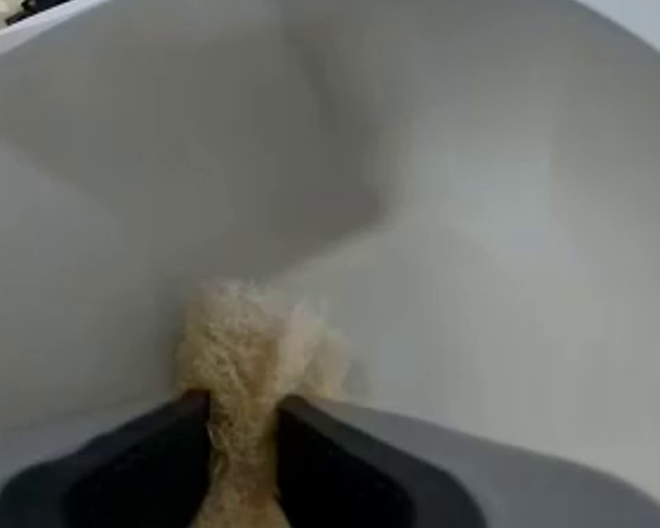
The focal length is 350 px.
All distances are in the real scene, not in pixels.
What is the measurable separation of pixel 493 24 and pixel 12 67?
176 mm

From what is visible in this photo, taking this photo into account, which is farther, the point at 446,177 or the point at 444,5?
the point at 446,177

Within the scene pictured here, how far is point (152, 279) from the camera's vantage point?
12.8cm

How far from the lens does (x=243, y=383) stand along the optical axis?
0.393ft

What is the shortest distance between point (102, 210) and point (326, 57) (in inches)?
4.23

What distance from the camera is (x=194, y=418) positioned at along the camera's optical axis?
0.317 ft

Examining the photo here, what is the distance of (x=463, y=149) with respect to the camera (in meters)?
0.16

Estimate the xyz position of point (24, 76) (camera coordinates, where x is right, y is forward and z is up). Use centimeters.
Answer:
(-9.6, 7.8, 6.0)

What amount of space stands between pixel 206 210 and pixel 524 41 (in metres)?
0.14

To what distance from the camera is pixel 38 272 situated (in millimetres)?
98

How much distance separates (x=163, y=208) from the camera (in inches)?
4.96

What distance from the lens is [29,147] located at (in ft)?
0.29

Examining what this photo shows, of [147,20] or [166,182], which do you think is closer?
[147,20]

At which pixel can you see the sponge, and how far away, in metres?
[241, 345], 0.124 metres

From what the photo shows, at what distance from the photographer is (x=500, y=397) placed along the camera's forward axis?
144mm

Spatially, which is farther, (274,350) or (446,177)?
(446,177)

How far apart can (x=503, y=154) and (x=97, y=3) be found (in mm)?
171

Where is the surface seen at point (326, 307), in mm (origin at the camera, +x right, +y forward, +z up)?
(-1, 153, -18)
